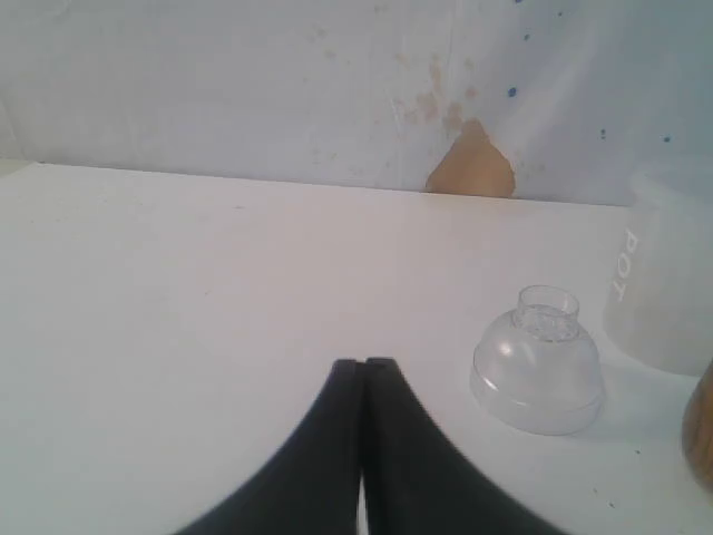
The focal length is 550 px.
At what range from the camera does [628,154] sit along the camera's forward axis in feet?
2.278

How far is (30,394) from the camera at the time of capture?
38.6 cm

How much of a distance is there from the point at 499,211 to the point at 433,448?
64.9cm

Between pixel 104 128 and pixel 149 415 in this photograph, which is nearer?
pixel 149 415

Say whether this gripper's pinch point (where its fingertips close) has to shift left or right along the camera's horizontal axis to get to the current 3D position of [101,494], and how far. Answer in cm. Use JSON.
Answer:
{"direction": "left", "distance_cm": 14.5}

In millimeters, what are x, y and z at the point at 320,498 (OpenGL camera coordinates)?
(-4, -31, -67)

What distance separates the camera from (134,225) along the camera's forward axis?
2.074 ft

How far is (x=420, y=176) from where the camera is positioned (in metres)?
0.748

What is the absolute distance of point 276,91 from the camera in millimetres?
720

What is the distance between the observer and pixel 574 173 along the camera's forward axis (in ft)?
2.349

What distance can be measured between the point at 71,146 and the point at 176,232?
30.5cm

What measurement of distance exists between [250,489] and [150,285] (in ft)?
1.571

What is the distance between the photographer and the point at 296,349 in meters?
0.434

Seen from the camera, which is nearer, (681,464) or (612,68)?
(681,464)

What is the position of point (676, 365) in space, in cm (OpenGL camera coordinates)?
(24.3, -9.2, -41.8)

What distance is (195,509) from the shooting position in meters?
0.307

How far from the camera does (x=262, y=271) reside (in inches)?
21.38

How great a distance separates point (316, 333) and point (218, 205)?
30.2 centimetres

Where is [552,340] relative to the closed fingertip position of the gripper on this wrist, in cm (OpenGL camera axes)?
(12.2, -2.9, -22.6)

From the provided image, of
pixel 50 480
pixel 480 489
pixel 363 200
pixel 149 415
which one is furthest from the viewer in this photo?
pixel 363 200

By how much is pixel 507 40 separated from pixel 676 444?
0.475m

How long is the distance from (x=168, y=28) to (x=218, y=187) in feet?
0.684

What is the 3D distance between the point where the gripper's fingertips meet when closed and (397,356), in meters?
0.315

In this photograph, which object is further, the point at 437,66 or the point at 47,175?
the point at 47,175

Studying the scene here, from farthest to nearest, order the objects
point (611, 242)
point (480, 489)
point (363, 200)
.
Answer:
point (363, 200)
point (611, 242)
point (480, 489)

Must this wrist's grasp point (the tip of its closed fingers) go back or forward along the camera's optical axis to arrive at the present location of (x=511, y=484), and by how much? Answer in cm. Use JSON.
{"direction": "forward", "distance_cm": 20.7}

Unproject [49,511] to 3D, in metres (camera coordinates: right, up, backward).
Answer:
(-0.168, -0.147, -0.305)
